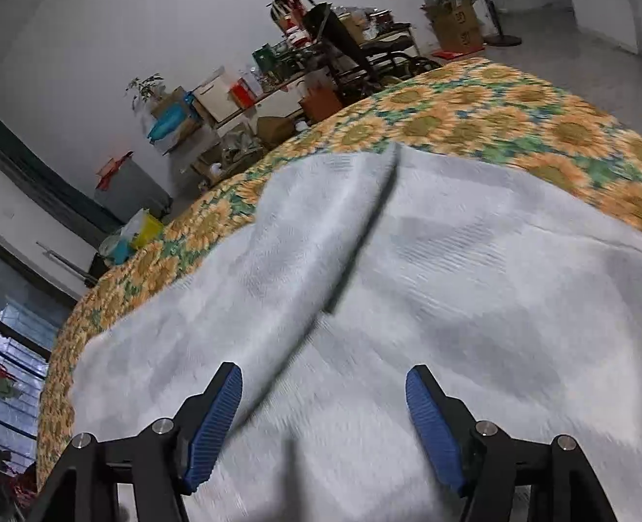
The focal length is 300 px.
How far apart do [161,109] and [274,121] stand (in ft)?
3.178

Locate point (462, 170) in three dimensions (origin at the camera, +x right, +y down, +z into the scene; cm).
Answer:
(9.6, -6.3, 18.4)

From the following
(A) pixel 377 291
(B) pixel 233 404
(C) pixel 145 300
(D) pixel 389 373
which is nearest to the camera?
(B) pixel 233 404

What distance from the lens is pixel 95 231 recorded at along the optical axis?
7.723ft

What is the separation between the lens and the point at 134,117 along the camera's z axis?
1988 millimetres

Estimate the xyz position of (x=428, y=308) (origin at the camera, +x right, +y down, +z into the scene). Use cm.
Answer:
(5.1, 2.2, 13.5)

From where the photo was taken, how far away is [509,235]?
141 mm

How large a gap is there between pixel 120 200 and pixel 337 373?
10.071 ft

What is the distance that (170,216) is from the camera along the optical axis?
250.4 centimetres

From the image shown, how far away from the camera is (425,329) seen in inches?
5.05

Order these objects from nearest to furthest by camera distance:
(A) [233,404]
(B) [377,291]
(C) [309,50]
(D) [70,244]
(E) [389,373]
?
1. (A) [233,404]
2. (E) [389,373]
3. (B) [377,291]
4. (C) [309,50]
5. (D) [70,244]

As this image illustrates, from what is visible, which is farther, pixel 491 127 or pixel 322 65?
pixel 322 65

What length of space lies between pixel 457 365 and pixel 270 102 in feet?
7.271

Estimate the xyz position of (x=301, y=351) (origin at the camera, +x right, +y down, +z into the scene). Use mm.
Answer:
(-10, 46, 151)

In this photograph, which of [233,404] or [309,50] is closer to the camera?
[233,404]

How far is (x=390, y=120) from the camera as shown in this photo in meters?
0.300

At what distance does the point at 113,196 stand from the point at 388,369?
3.089 metres

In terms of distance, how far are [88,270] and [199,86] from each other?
6.207ft

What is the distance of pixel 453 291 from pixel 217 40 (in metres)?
2.518

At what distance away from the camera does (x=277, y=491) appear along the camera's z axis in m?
0.108

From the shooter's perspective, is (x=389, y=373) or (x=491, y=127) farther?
(x=491, y=127)

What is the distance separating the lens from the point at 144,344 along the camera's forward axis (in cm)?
25.1

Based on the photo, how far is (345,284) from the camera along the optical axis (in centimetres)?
16.9
